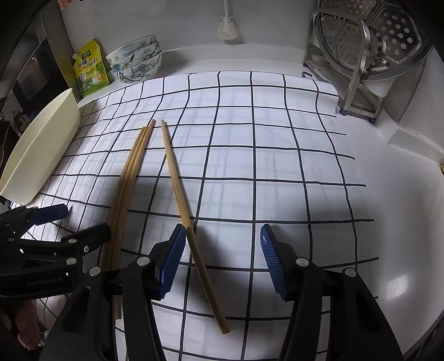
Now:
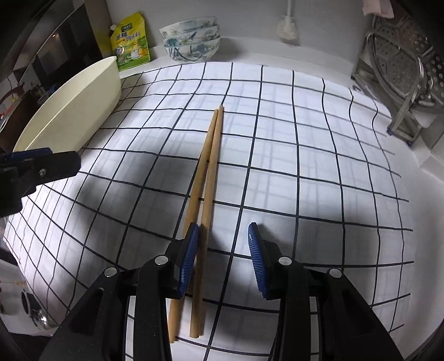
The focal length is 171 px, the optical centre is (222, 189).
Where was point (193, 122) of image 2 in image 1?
[125, 142]
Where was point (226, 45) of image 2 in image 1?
[171, 58]
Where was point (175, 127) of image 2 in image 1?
[112, 149]
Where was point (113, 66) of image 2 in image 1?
[69, 99]
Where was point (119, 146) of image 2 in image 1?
[74, 171]
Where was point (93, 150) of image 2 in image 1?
[58, 176]
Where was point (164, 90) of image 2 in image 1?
[110, 115]
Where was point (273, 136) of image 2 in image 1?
[187, 142]
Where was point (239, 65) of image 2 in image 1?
[172, 78]
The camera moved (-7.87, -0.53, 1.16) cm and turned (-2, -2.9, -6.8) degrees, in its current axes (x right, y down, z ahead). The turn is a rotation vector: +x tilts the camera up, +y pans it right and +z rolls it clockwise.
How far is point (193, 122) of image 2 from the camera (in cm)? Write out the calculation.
Match in image 1: (125, 142)
Lens distortion: too large to triangulate
Depth by eye ≈ 18.9 cm
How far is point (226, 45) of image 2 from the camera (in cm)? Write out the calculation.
Match in image 1: (171, 58)
Lens distortion: too large to triangulate
Depth by eye ≈ 30.8 cm
